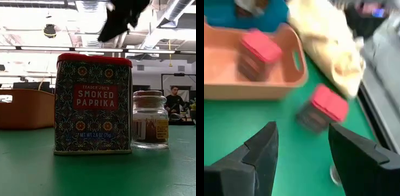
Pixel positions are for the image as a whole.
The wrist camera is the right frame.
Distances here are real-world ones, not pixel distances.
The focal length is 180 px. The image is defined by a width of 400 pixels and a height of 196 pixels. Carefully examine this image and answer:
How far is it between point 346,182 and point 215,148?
25.1cm

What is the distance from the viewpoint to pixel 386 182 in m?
0.058

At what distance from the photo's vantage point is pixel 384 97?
1872 mm

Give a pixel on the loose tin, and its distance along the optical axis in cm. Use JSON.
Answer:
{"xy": [330, 106], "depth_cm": 29.9}

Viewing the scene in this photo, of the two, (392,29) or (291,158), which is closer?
(291,158)

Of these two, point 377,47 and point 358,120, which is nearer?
point 358,120

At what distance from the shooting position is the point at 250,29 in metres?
0.375

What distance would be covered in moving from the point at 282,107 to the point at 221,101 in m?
0.119

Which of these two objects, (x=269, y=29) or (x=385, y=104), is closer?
(x=269, y=29)

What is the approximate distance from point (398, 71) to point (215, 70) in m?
2.282

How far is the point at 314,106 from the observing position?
0.967ft

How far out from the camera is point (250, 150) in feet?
0.218

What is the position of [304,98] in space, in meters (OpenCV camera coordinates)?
(0.004, 0.002, 0.388)

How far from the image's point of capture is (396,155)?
0.218ft

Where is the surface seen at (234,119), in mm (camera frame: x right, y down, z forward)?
(-121, 39, 307)

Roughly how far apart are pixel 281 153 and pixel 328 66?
0.722 feet

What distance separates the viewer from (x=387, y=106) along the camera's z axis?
1.814 metres

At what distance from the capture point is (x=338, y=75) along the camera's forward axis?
417 millimetres
